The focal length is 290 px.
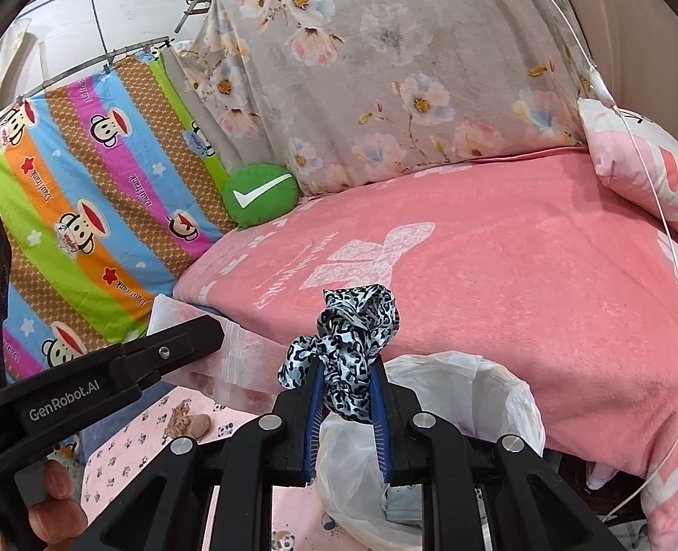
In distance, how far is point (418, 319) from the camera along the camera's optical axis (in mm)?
376

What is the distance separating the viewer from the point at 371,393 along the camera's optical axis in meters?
0.100

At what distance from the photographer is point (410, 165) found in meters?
0.926

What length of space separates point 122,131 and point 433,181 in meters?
1.207

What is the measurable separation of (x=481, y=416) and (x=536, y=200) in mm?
415

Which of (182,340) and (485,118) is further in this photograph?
(485,118)

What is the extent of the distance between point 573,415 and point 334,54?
41.34 inches

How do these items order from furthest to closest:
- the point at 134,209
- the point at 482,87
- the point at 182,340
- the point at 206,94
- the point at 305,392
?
1. the point at 206,94
2. the point at 134,209
3. the point at 482,87
4. the point at 182,340
5. the point at 305,392

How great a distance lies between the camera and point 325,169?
3.716ft

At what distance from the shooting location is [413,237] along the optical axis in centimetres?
56.5

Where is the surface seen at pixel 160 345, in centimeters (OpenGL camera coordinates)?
(-7.4, -2.7, -10.1)

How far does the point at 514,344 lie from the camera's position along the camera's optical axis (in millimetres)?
277

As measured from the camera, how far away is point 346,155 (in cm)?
103.7

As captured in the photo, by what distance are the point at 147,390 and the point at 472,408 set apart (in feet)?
2.663

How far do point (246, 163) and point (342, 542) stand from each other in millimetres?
1422

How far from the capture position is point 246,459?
58 millimetres

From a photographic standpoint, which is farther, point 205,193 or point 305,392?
point 205,193

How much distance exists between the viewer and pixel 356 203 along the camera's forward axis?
0.905 m

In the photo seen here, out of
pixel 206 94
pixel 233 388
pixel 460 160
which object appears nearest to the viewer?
pixel 233 388

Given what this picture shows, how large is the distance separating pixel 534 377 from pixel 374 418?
267 millimetres

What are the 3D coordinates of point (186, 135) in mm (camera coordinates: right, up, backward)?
(-683, 641, -1074)

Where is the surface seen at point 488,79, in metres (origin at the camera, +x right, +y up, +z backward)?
(0.389, 0.534, -0.570)

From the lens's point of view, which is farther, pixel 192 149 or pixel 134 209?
pixel 192 149
